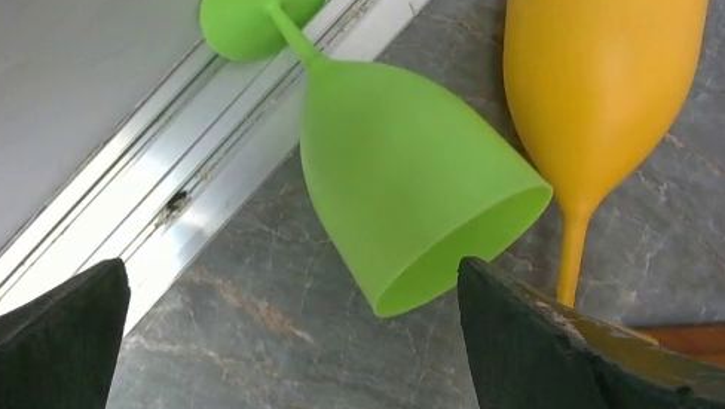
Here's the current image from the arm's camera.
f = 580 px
how far the stem seen at 300,45 from gripper fingers
Use inches. Reply in plain English. Answer: My estimate: 6.3 inches.
